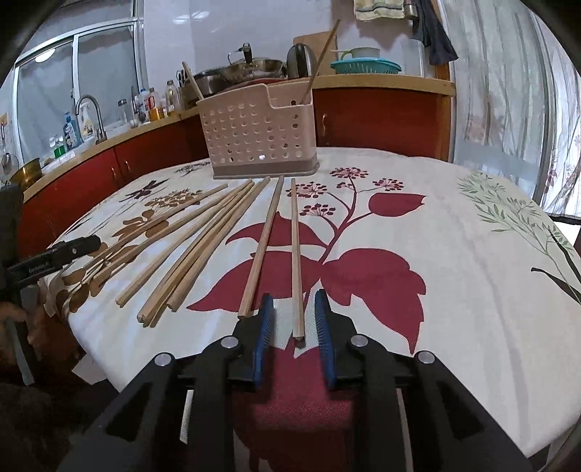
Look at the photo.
Question: Would you say the surface at (x=269, y=163) is behind the surface at (x=340, y=104), depth-wise, from the camera's view? True or false?
Answer: False.

Question: Would you say the flowered tablecloth at (x=454, y=232) is behind the pink perforated utensil holder at (x=260, y=136), depth-wise, from the camera's view? True or false?
Answer: False.

Question: Would you say the surface at (x=231, y=158) is behind the surface at (x=342, y=98), depth-wise, from the camera's view? True or false?
Answer: False.

Question: Would you say the surface at (x=207, y=228) is behind the surface at (x=295, y=398), depth-wise, from the camera's view? True or false?
Answer: True.

Question: Determine the distance from the surface at (x=182, y=138) to the pink perforated utensil holder at (x=260, y=136).
Answer: Approx. 88.7 centimeters.

